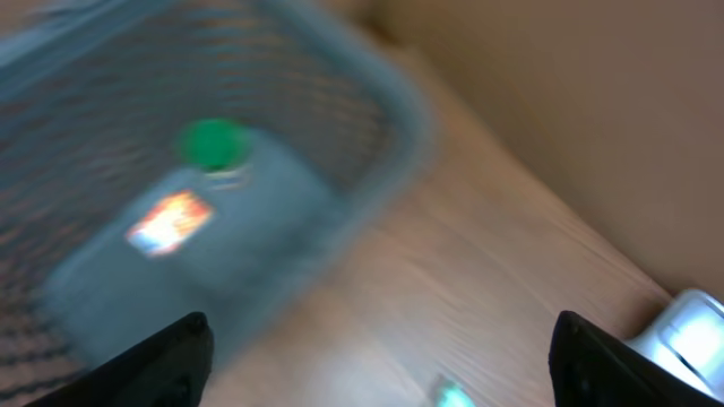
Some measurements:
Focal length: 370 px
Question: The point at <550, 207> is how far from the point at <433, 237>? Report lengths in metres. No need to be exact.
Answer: 0.21 m

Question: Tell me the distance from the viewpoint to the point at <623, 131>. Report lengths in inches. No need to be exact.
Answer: 19 in

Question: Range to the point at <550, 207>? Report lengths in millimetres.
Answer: 608 mm

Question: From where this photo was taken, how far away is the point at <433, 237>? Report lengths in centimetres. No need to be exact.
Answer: 56 cm

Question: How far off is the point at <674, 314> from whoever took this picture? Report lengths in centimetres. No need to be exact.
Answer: 50 cm

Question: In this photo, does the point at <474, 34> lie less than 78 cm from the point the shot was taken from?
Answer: yes

